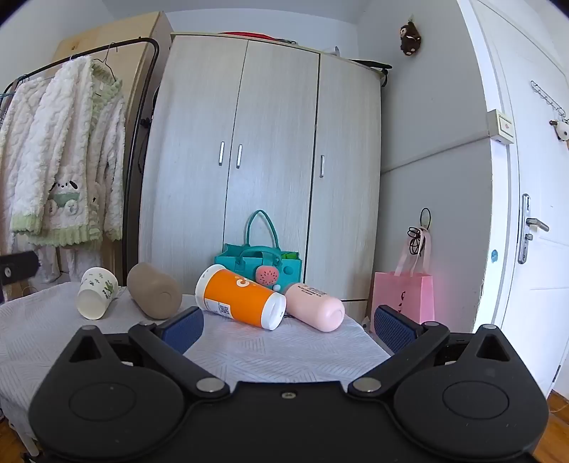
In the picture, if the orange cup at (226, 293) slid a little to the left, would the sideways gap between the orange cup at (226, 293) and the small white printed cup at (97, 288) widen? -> no
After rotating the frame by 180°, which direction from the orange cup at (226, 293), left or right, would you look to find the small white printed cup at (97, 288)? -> right
